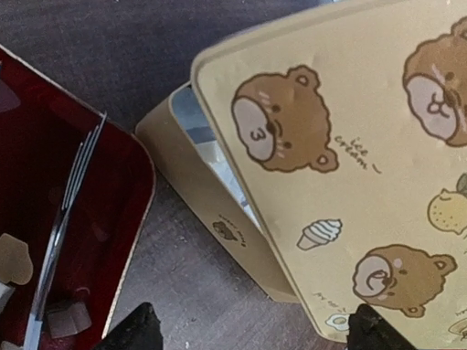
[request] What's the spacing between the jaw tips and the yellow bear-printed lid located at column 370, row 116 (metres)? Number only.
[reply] 0.076
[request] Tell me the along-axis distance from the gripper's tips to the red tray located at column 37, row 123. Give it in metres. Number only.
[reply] 0.082
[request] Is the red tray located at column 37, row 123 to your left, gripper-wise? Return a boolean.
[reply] true
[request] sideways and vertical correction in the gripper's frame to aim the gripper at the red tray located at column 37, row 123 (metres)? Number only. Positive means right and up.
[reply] (-0.128, 0.045)
